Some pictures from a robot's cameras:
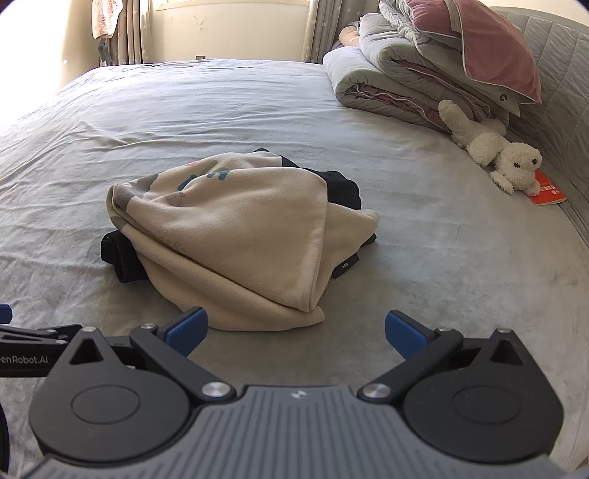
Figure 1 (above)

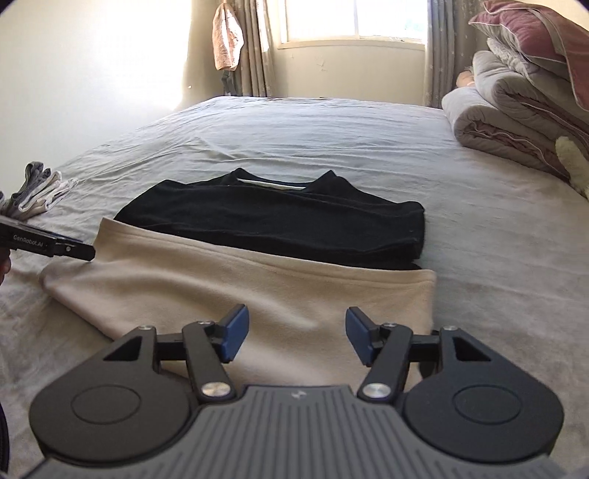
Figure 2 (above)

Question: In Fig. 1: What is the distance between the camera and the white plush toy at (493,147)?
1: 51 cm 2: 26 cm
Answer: 1

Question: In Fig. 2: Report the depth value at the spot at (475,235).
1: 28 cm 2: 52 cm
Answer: 1

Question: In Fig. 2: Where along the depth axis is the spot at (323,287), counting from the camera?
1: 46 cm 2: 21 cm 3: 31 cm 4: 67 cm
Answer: 2

